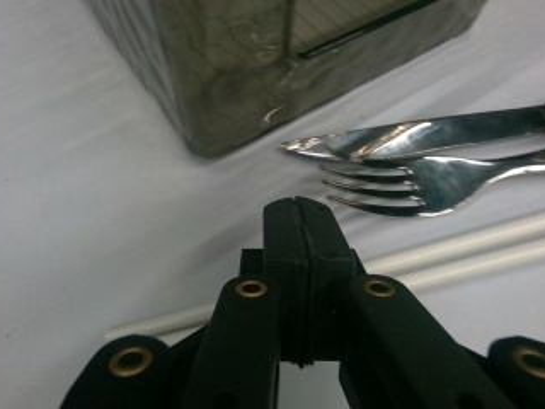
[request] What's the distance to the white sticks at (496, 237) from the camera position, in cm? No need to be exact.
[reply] About 13 cm.
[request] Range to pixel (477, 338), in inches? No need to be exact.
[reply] About 5 in.
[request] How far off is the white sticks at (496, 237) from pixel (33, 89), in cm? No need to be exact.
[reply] About 19 cm.
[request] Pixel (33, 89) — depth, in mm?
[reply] About 154 mm.
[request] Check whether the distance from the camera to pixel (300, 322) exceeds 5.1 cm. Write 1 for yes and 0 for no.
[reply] 1
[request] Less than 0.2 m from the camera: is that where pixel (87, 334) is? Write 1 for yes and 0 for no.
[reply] 1
